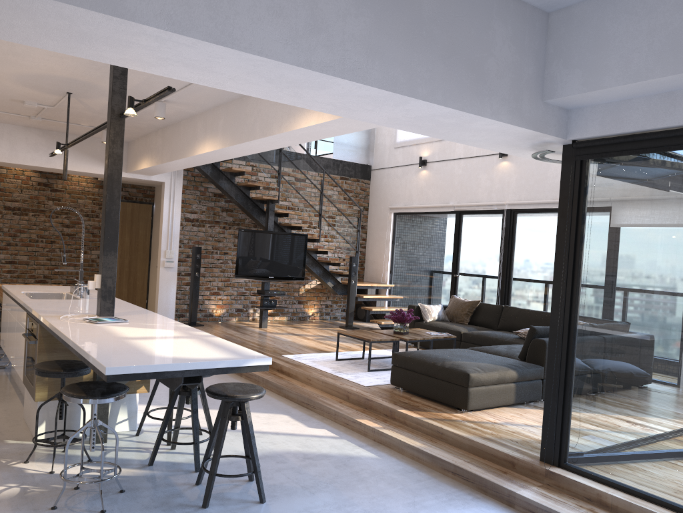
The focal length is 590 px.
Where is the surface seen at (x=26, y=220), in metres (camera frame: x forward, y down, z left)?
(9.56, -0.72, 5.09)

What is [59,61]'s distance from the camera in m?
4.82

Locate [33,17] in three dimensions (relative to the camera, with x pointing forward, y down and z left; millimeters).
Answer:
(2151, -903, 1122)

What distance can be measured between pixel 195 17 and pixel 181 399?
266 cm

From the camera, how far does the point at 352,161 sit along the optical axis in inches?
432

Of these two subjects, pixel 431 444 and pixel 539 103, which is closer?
pixel 539 103

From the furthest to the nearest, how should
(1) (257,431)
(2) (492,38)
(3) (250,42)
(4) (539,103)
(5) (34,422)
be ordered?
1. (1) (257,431)
2. (5) (34,422)
3. (4) (539,103)
4. (2) (492,38)
5. (3) (250,42)

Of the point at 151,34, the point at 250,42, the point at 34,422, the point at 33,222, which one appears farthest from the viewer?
the point at 33,222

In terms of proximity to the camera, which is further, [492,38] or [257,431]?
[257,431]

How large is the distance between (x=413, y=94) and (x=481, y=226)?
21.2 ft

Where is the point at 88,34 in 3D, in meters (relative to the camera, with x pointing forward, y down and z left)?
(2.30, -0.90, 0.98)

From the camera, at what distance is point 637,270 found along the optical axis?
135 inches

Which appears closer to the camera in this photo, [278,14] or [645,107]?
[278,14]

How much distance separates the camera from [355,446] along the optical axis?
452 cm

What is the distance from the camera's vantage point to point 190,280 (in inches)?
369

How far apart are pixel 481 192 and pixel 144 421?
20.1ft

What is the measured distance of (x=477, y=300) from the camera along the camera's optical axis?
8.32 metres

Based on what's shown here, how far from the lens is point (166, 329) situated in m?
3.77

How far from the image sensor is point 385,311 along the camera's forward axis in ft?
32.6

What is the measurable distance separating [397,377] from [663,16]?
3661 mm

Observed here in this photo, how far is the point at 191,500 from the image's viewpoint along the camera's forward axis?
133 inches

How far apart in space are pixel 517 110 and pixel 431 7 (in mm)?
802

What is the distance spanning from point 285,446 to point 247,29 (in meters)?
3.06
